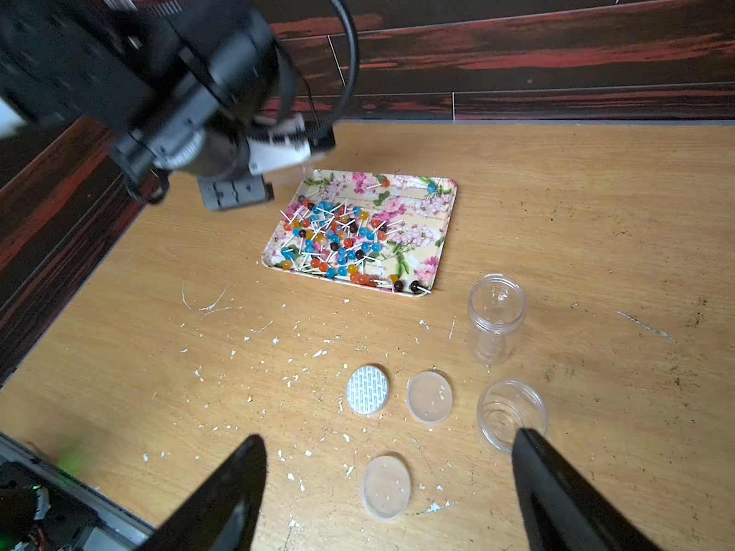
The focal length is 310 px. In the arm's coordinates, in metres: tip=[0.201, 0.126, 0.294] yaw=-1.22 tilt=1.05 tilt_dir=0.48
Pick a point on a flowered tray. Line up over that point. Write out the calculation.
Flowered tray: pixel (434, 224)
Spot straight below the gripper: (441, 475)
Error right in the picture ~ 0.017 m, after correcting for the viewing angle (in raw pixels, the point is left of the landing spot)
Error up in the picture ~ 0.317 m
Picture right, in the arm's axes = (cos(yaw), sin(yaw)) = (cos(-1.22), sin(-1.22)) = (0.344, -0.939)
Picture up, in the arm's axes = (-sin(yaw), cos(yaw)) = (0.939, 0.344)
Move = error right * picture right + error up * picture up = 0.017 * (0.344, -0.939) + 0.317 * (0.939, 0.344) = (0.304, 0.093) m
Goal = tip + move = (0.201, 0.126) + (0.304, 0.093) = (0.505, 0.219) m
Length of the move = sqrt(0.304**2 + 0.093**2) = 0.318 m
Lined up before moving (within 0.02 m)? 0.318 >= 0.02, so no
